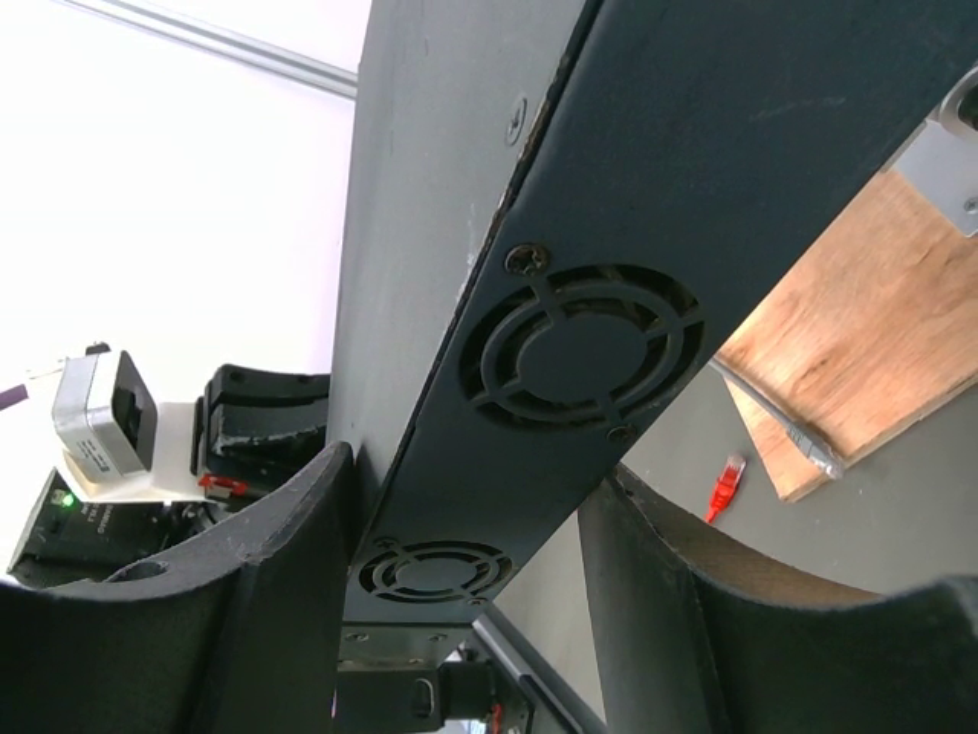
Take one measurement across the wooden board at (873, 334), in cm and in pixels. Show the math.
True span ≈ 13.1 cm
Endpoints: (800, 417), (961, 237)
Apparent span = √((961 - 800)² + (417 - 237)²) = 241 px
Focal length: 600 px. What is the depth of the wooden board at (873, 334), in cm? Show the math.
Depth = focal length · true span / apparent span = 600 · 13.1 / 241 = 32.6 cm
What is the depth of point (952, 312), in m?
0.31
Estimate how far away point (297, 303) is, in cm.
91.9
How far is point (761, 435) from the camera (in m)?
0.41
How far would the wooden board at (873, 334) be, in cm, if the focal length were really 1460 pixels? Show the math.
Depth = focal length · true span / apparent span = 1460 · 13.1 / 241 = 79.4 cm
